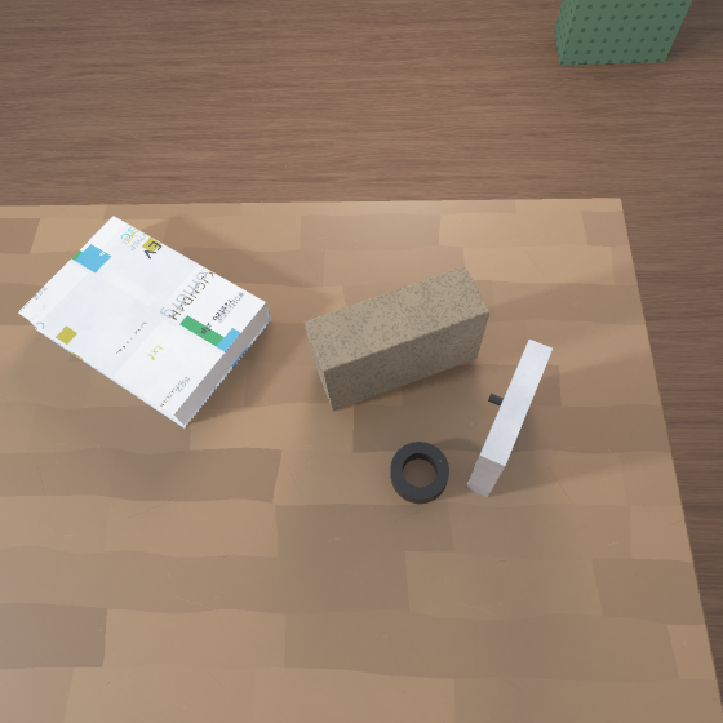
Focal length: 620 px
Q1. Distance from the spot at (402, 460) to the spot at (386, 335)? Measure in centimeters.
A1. 12 centimetres

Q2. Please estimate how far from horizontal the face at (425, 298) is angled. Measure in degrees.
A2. 0 deg

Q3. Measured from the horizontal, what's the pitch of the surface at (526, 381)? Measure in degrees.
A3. 0 deg

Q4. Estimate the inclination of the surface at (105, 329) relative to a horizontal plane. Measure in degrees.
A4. 0 deg

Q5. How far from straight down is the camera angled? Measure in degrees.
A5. 26 deg

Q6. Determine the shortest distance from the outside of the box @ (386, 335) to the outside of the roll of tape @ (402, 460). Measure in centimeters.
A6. 6 centimetres

